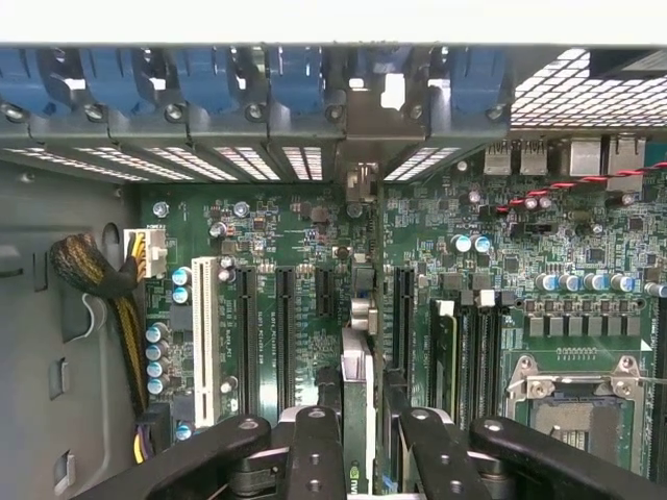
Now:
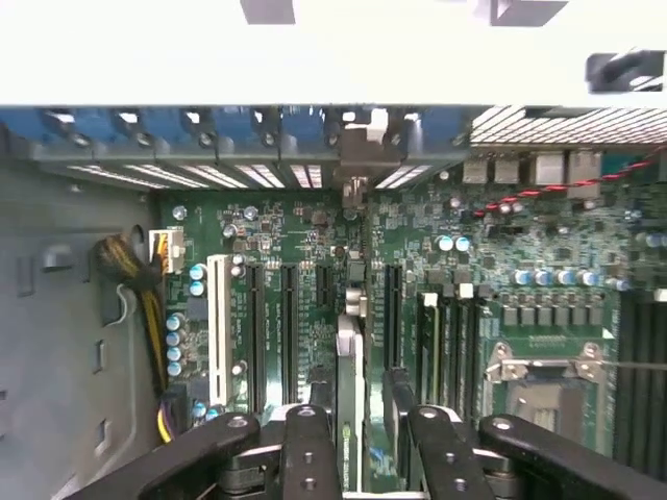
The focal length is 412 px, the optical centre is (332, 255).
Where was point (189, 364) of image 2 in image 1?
[172, 380]
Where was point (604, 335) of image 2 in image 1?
[642, 348]
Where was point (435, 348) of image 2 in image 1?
[452, 363]
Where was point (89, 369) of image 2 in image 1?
[47, 393]
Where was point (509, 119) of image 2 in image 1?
[552, 91]
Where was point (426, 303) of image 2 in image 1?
[442, 312]
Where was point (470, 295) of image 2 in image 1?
[492, 302]
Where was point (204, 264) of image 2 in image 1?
[189, 267]
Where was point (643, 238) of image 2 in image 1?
out of view
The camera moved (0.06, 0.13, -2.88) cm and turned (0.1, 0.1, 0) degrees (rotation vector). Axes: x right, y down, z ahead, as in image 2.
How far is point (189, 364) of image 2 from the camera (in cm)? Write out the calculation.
In image 1: (172, 380)
Lens distortion: small
Corrected for the turn = (172, 380) rotated by (-0.1, -0.1, 0) degrees = (171, 381)
Parallax in x = 171 − 189 = -18 px
Pixels from centre = 171 − 332 = -161 px
Depth = (focal length × move right − pixels from centre × move ahead) ÷ parallax = (412 × 0.06 − (-161) × (-2.88)) ÷ (-18) = (24.72 − 463.68) ÷ (-18) = -438.96 ÷ (-18) = 24.4 cm
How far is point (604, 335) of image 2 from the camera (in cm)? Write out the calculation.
In image 1: (642, 348)
Lens distortion: small
Corrected for the turn = (642, 348) rotated by (-0.1, -0.1, 0) degrees = (641, 349)
Parallax in x = 641 − 604 = 37 px
Pixels from centre = 641 − 332 = 309 px
Depth = (focal length × move right − pixels from centre × move ahead) ÷ parallax = (412 × 0.06 − 309 × (-2.88)) ÷ 37 = (24.72 − (-889.92)) ÷ 37 = 914.64 ÷ 37 = 24.7 cm
